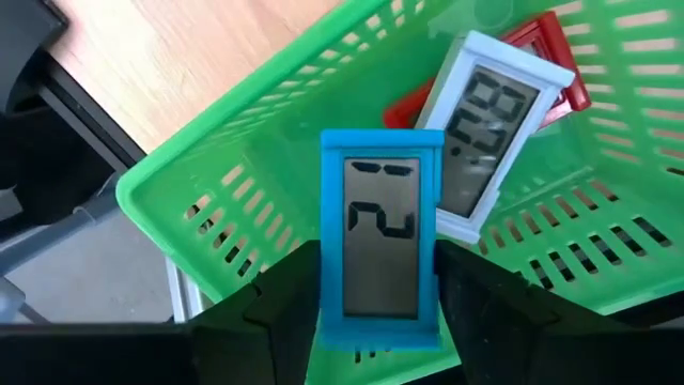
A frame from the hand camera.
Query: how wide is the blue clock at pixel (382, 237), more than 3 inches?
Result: nope
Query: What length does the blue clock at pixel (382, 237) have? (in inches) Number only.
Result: 2.4
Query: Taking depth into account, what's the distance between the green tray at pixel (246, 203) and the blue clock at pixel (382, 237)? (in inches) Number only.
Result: 2.8
